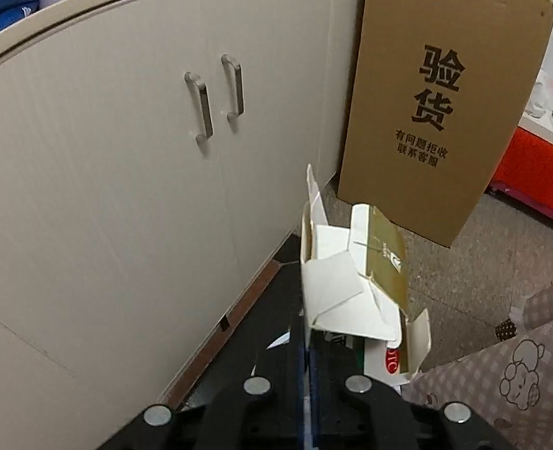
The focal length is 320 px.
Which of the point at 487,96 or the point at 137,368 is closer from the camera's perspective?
the point at 137,368

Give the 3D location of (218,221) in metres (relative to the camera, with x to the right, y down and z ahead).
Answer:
(-0.103, -0.006, 0.558)

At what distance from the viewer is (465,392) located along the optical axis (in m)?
0.321

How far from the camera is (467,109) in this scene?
2.093 ft

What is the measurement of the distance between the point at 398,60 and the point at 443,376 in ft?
2.251

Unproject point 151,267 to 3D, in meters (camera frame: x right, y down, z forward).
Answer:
(-0.184, 0.060, 0.439)

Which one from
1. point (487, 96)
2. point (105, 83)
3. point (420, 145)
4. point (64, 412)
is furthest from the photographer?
point (420, 145)

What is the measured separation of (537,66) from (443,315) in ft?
2.333

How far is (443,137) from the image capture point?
0.724 metres

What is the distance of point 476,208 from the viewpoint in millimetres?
1056

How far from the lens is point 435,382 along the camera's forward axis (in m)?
0.401

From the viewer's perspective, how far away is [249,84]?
45.9 cm

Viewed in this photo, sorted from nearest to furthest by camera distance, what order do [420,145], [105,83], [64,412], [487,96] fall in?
[105,83] < [64,412] < [487,96] < [420,145]

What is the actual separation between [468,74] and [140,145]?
690mm

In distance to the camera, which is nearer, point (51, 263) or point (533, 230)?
point (51, 263)

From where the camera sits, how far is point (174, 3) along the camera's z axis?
272 mm

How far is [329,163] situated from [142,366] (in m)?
0.755

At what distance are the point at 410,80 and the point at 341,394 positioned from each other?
2.589ft

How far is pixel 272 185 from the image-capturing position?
0.687 meters

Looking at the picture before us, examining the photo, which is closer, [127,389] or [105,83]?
[105,83]

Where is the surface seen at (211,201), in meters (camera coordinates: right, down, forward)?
(-0.106, -0.039, 0.512)

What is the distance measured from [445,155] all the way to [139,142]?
2.446 ft

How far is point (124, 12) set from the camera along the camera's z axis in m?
0.230
